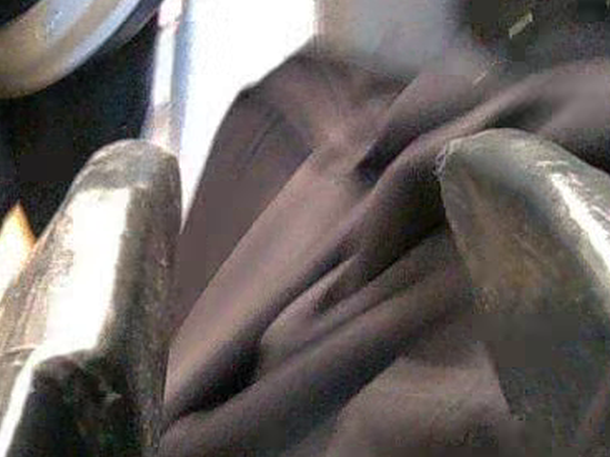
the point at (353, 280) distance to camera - 6.6 inches
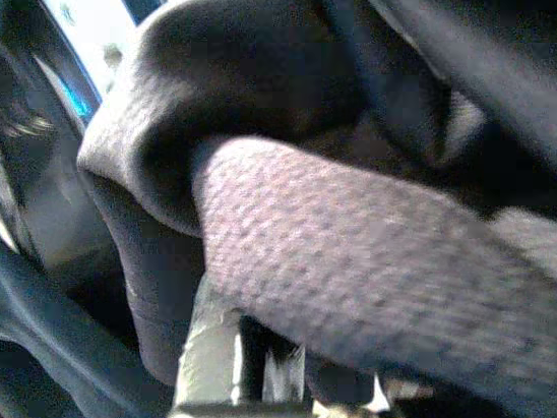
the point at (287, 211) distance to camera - 2.2 inches
